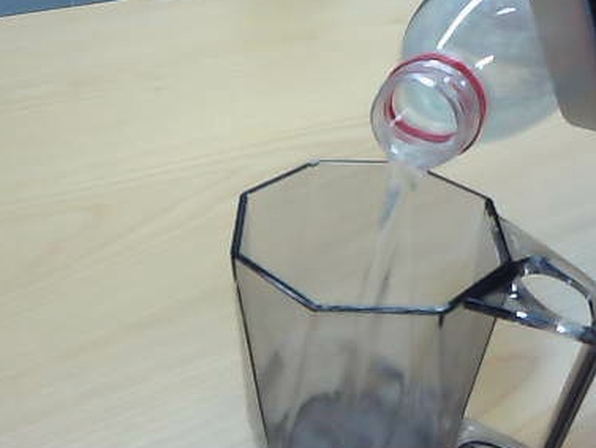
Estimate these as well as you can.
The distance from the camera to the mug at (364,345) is 0.19 m.
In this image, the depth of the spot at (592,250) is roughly 0.38 m.
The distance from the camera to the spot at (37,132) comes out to 0.48 m.
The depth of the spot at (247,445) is 0.27 m.
